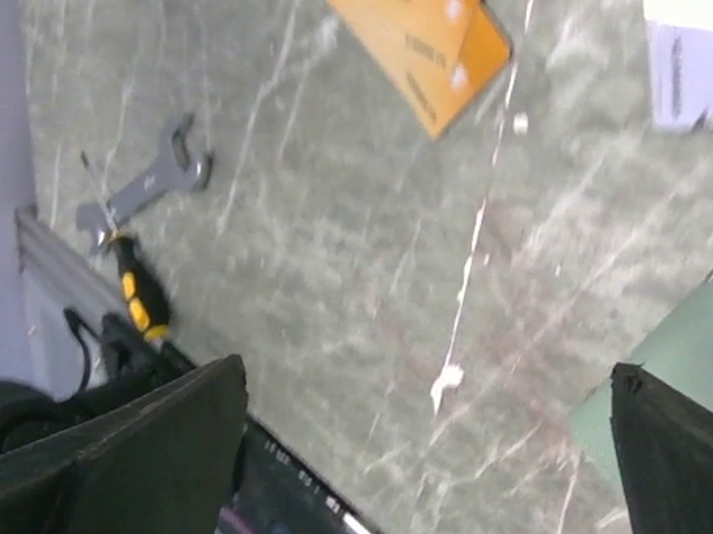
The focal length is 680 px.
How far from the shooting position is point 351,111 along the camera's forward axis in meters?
0.34

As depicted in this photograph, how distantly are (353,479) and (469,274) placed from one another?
171 mm

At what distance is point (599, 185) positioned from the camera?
0.810ft

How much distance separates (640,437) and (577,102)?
16.2 cm

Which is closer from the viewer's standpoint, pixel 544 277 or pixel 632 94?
pixel 632 94

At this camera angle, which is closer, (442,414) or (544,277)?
(544,277)

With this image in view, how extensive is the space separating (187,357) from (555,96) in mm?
373

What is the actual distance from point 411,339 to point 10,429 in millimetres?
281

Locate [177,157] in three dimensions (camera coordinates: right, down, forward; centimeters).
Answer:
(-11.4, -7.1, 46.3)

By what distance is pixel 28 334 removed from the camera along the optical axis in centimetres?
79.8

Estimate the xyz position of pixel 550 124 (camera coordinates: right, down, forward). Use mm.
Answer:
(75, -55, 258)

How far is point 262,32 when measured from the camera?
14.88 inches

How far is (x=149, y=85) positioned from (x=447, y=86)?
265 mm

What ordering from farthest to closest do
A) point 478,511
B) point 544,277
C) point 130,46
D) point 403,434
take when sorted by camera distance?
point 130,46 → point 403,434 → point 478,511 → point 544,277

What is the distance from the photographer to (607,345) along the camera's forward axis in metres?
0.26

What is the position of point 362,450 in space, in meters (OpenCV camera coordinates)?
(0.005, 0.107, 0.395)

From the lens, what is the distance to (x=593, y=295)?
0.849ft

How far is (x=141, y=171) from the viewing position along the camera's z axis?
1.702ft

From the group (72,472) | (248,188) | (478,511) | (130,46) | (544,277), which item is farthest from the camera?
(130,46)

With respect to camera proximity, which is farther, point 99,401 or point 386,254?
point 99,401

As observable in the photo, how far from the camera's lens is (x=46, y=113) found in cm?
62.8

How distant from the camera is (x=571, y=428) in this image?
28.0 centimetres

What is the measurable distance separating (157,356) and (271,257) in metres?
0.19
